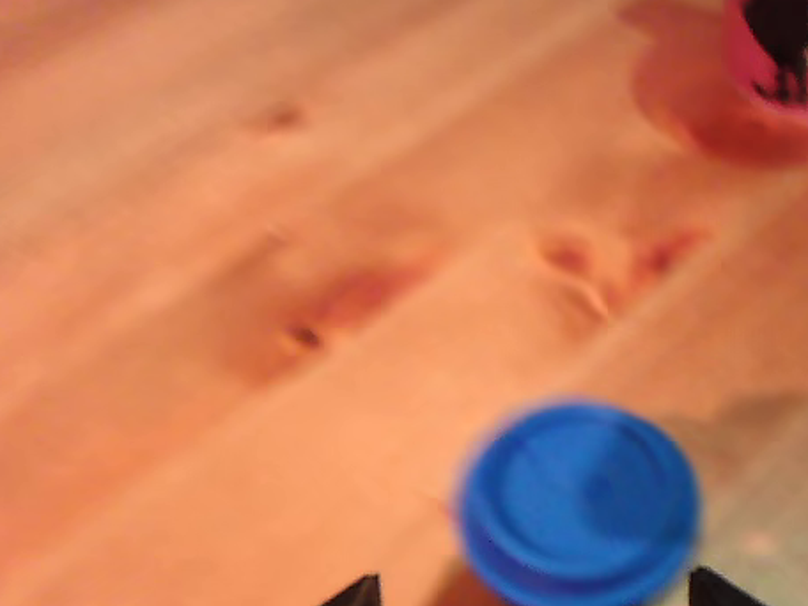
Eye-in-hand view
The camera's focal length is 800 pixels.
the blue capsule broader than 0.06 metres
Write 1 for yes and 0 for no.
0
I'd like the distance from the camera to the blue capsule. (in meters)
0.115
